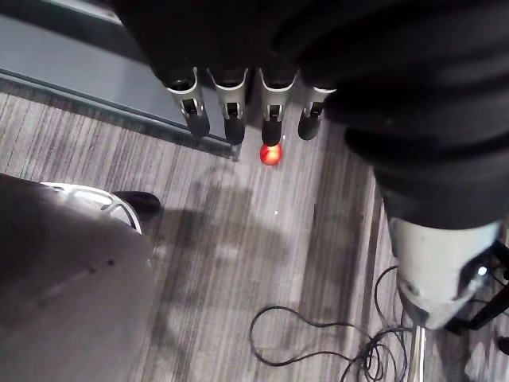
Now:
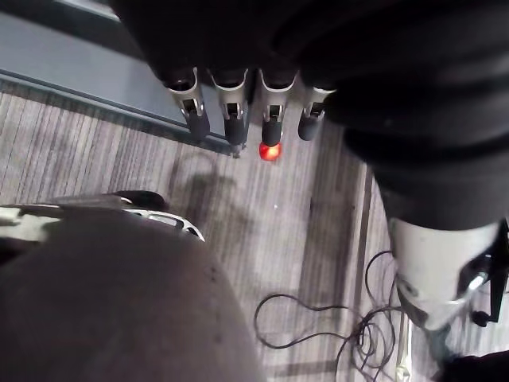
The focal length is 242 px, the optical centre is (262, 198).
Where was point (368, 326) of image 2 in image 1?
[377, 347]
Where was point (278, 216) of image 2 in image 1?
[279, 222]
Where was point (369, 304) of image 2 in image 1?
[378, 323]
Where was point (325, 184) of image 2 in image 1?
[330, 191]
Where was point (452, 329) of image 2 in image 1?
[473, 355]
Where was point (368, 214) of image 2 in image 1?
[378, 224]
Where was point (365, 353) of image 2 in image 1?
[372, 378]
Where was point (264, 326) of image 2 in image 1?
[260, 340]
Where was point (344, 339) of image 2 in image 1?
[349, 360]
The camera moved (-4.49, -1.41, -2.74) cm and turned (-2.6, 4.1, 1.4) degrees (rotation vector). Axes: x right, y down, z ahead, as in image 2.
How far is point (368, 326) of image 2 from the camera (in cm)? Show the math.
Match in image 1: (377, 347)
Lens distortion: small
Corrected for the turn = (377, 347) rotated by (2.6, -4.1, -1.4) degrees = (357, 326)
Parallax in x = 357 - 368 = -11 px
Pixels from centre = 357 - 262 = 95 px
Depth = (focal length · move right - pixels from centre · move ahead) / parallax = (242 · (-4.49) - 95 · (-2.74)) / (-11) = (-1086.58 - (-260.3)) / (-11) = -826.28 / (-11) = 75.1 cm
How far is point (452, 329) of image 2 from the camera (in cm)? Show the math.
Match in image 1: (473, 355)
Lens distortion: small
Corrected for the turn = (473, 355) rotated by (2.6, -4.1, -1.4) degrees = (443, 327)
Parallax in x = 443 - 452 = -9 px, too small to triangulate
Depth ≈ 88.1 cm
